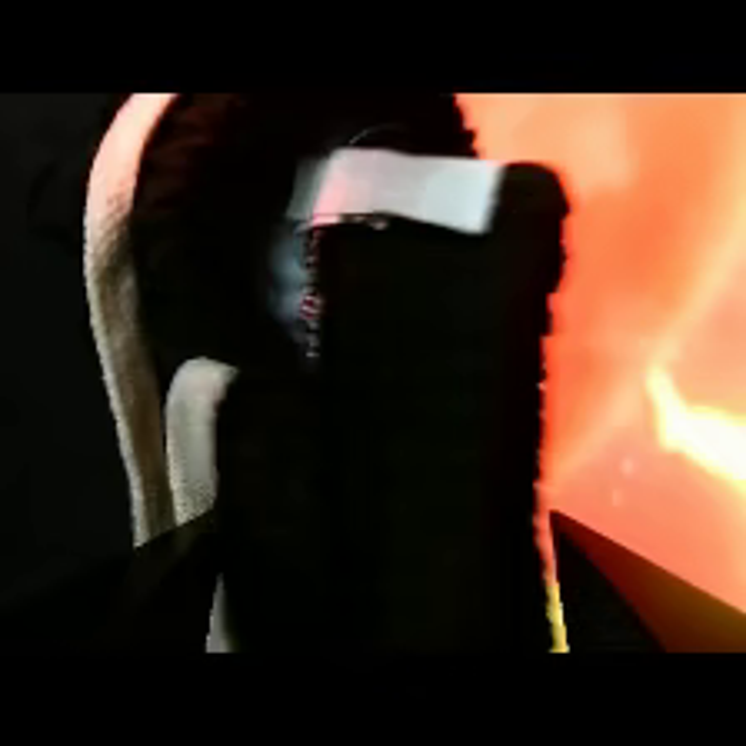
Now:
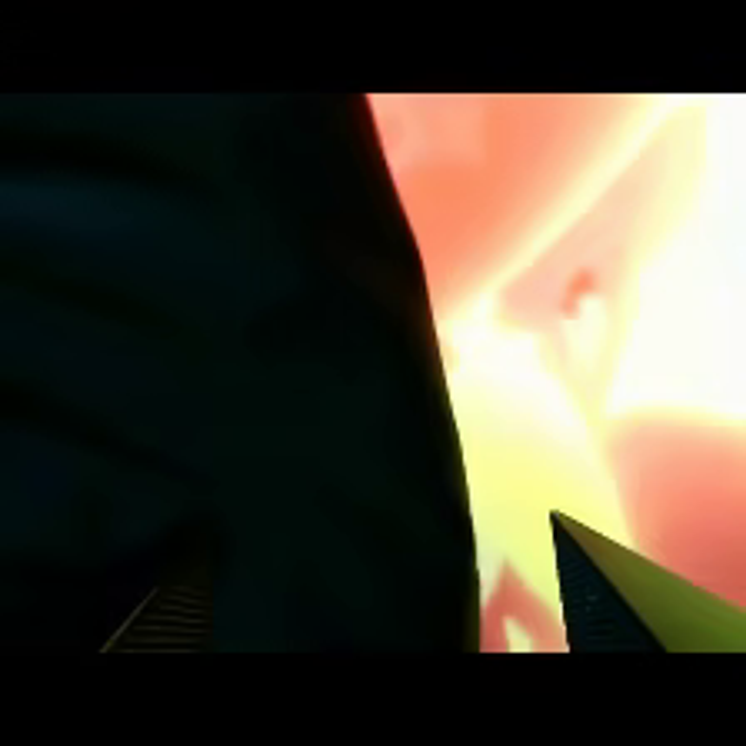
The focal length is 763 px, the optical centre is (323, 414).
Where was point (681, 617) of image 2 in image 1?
on the gripper
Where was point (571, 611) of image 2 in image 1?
on the gripper
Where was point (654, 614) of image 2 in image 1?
on the gripper
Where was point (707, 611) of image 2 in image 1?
on the gripper
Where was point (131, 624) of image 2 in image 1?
on the gripper
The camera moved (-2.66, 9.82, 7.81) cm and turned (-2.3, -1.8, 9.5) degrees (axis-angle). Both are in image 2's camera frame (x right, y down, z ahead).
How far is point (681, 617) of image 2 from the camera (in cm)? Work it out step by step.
In image 1: it moves with the camera, so can't triangulate
Depth ≈ 11.4 cm
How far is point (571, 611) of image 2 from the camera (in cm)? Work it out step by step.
In image 1: it moves with the camera, so can't triangulate
Depth ≈ 15.2 cm
